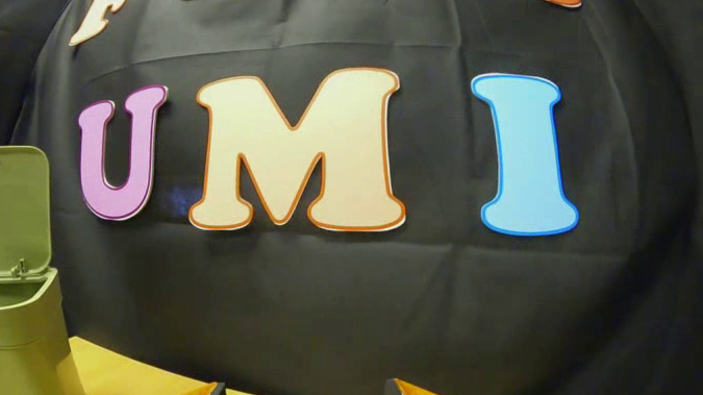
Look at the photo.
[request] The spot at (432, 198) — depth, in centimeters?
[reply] The depth is 49.4 centimeters.
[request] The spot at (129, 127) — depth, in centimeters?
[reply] The depth is 59.2 centimeters.
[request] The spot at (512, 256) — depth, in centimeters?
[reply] The depth is 47.5 centimeters.
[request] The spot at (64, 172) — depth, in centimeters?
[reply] The depth is 58.8 centimeters.
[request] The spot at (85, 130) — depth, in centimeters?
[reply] The depth is 59.0 centimeters.
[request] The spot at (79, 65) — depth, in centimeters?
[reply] The depth is 58.5 centimeters.
